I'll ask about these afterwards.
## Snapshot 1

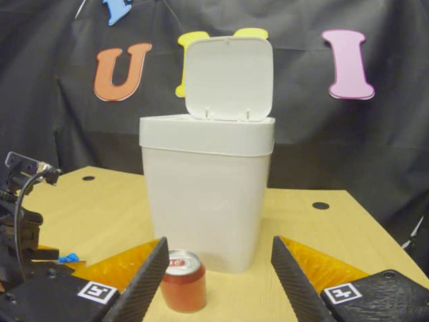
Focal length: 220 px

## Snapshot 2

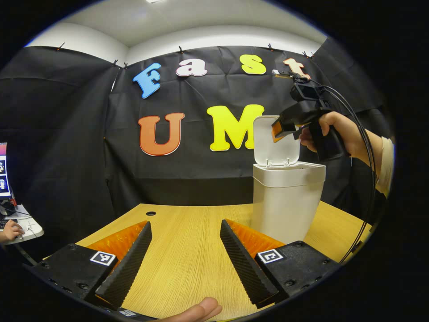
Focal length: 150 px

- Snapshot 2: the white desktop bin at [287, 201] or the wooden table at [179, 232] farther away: The wooden table.
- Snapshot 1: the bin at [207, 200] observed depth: 0.30 meters.
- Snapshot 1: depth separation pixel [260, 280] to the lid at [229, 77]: 0.10 meters.
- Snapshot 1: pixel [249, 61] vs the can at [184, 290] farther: Pixel [249, 61].
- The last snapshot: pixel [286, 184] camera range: 0.31 meters.
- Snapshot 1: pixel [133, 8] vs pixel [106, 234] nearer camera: Pixel [106, 234].
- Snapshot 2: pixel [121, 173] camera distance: 0.71 meters.
